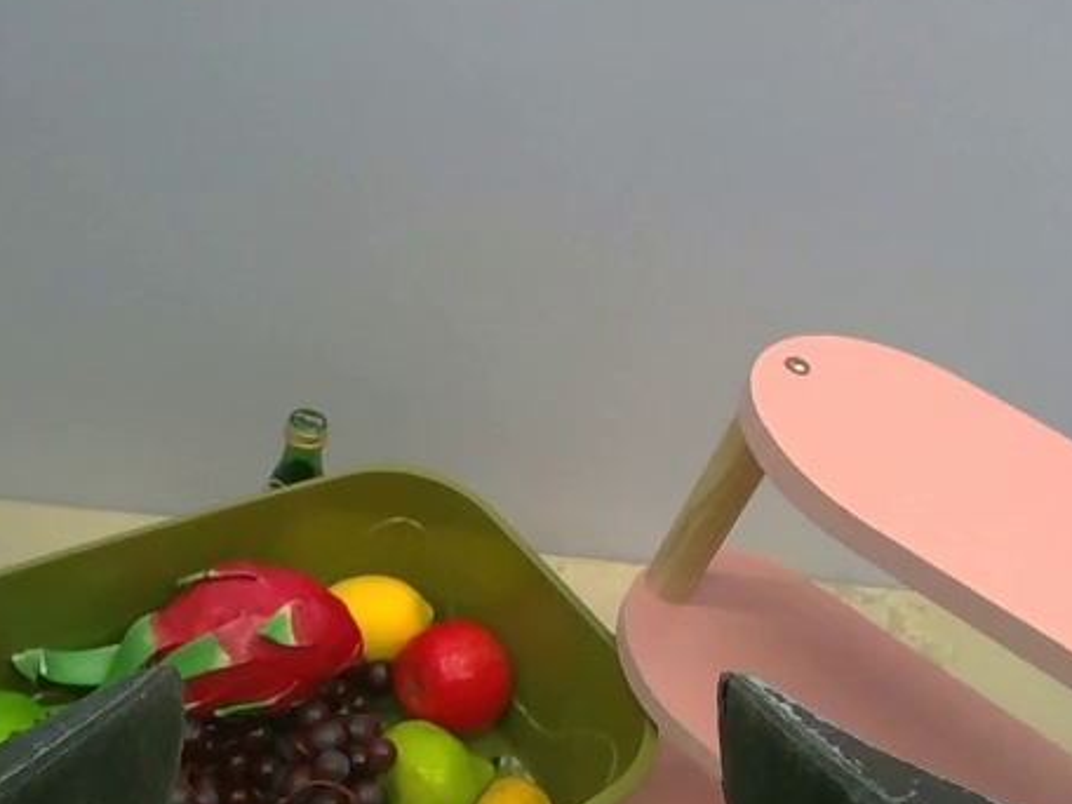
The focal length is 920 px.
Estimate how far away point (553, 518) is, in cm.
83.2
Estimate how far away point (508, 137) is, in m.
0.587
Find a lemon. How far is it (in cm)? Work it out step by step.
Position in the image: (391, 612)
Edge pixels: (368, 574), (404, 643)
Size in pixels = sqrt((404 - 368)^2 + (643 - 574)^2) = 78 px
True size: about 5.7 cm
Distance = focal length * true size / size in pixels = 920 * 5.7 / 78 = 67.2 cm
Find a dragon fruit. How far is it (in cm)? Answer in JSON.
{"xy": [255, 635], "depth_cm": 51.6}
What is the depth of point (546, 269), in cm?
65.6
